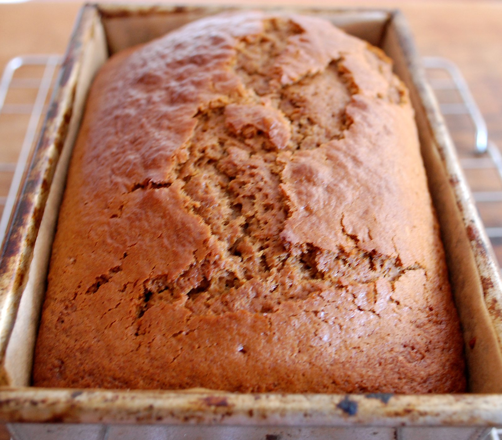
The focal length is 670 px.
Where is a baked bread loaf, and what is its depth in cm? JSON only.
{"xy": [250, 222], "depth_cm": 20.1}
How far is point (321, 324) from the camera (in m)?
0.190
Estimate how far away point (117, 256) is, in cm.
19.9
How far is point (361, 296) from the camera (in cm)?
19.5
